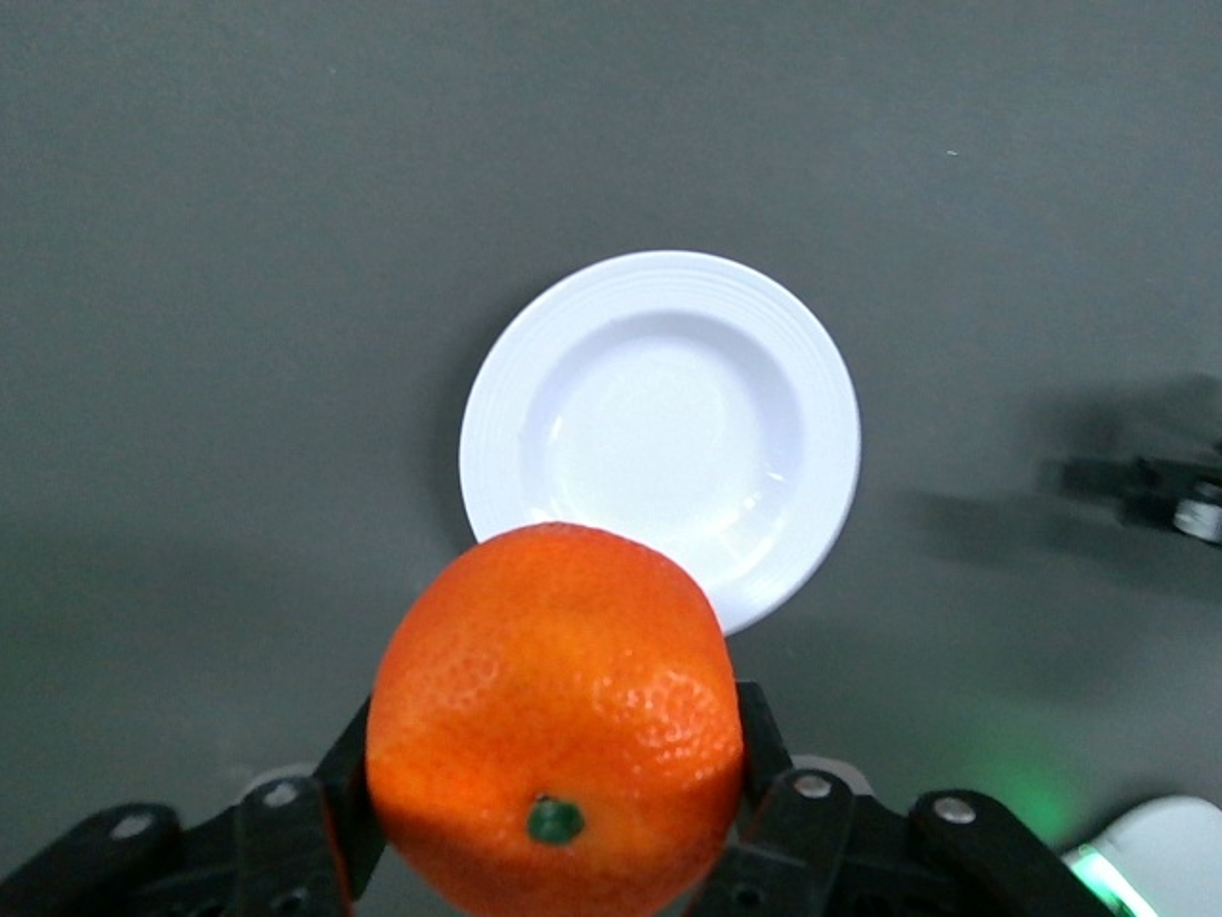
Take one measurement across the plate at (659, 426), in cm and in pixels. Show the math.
Actual span ≈ 21.6 cm
Opposite edges: (487, 356), (854, 493)
Span in the image = √((854 − 487)² + (493 − 356)²) = 392 px
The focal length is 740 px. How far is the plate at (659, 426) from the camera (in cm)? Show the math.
Distance from the camera = focal length × actual span ÷ span in the image = 740 × 21.6 ÷ 392 = 40.8 cm
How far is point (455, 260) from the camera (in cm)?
38.9
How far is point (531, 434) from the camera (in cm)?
39.3
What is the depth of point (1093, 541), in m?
0.491
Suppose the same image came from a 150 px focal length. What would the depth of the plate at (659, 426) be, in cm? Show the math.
Distance from the camera = focal length × actual span ÷ span in the image = 150 × 21.6 ÷ 392 = 8.3 cm
